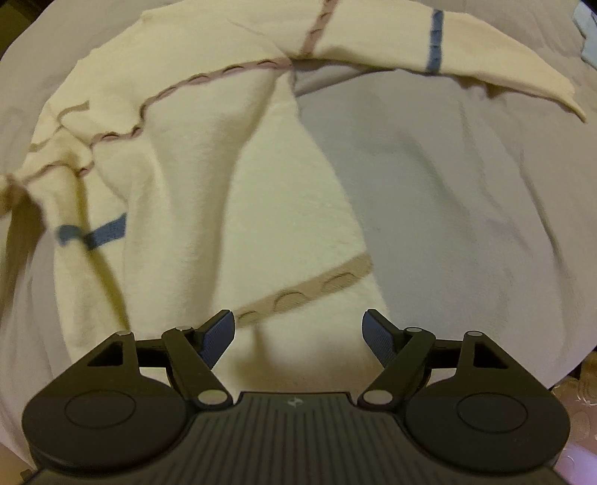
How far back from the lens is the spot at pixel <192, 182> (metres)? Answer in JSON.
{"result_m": 0.21}
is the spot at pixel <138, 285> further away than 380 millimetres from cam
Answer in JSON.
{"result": false}
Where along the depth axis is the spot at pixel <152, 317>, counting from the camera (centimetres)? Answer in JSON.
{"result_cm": 20}
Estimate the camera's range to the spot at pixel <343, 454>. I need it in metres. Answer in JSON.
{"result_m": 0.04}
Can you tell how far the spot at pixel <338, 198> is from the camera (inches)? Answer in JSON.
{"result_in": 8}
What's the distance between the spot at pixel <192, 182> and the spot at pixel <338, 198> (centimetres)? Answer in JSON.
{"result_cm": 12}
